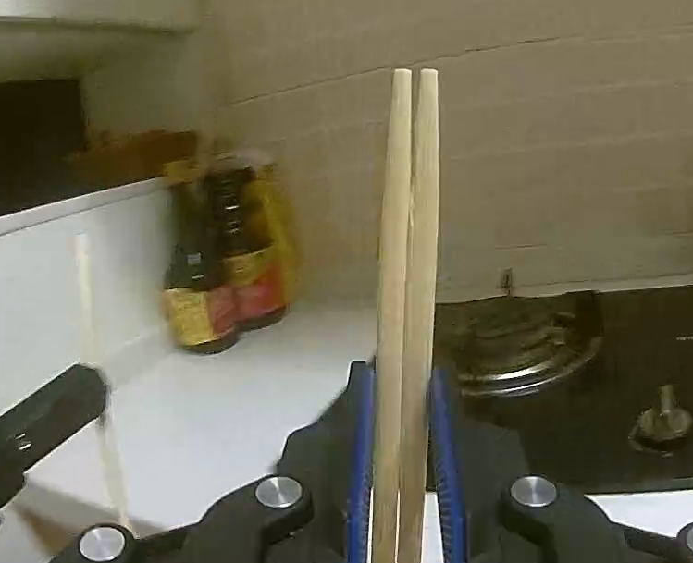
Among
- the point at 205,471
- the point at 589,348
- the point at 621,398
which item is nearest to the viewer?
the point at 621,398

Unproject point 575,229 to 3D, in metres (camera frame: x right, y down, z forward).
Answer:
(0.335, -0.074, 0.786)

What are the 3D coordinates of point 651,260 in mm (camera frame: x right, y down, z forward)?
(445, -27, 749)

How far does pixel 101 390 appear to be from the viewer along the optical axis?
178mm

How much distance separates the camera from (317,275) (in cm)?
98.7

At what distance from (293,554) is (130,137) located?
2.891ft

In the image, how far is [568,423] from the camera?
43.6 cm

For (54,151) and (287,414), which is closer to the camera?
(287,414)

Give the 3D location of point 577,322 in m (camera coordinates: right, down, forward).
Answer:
(0.237, 0.044, 0.554)

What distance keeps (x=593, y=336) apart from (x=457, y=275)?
350mm

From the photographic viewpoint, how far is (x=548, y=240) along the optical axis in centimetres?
80.9

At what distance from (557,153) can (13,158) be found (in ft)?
3.12

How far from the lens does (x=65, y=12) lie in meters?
0.66

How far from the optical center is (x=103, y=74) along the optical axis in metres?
1.03

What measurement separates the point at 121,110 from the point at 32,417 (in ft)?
3.36

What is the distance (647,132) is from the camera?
70.2 centimetres

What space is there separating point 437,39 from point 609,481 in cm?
66.9

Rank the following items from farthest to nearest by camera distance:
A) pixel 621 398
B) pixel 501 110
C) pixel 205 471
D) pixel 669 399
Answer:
pixel 501 110, pixel 205 471, pixel 621 398, pixel 669 399

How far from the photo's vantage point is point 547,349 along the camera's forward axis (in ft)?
1.80

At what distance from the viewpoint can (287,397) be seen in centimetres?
61.4

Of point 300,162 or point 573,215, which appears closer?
point 573,215

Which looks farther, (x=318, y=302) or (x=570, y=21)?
(x=318, y=302)

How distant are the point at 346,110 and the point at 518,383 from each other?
544 mm
